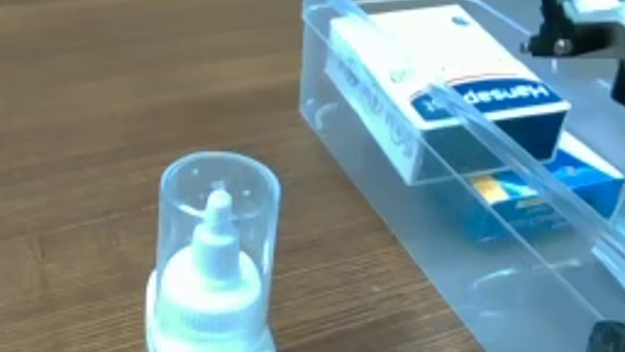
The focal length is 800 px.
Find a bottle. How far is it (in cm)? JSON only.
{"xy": [218, 199], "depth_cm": 19.0}
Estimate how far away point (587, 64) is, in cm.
40.2
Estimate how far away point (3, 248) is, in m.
0.377
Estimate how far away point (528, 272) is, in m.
0.302
